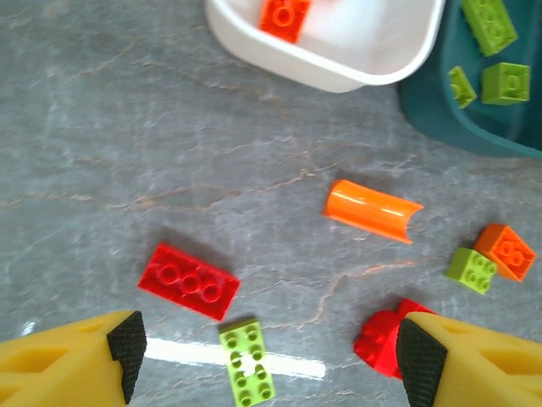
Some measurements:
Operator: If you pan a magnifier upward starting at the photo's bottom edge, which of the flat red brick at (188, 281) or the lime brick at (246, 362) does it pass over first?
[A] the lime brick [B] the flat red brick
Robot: [A] the lime brick
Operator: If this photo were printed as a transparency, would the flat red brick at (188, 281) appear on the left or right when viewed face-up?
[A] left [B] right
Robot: [A] left
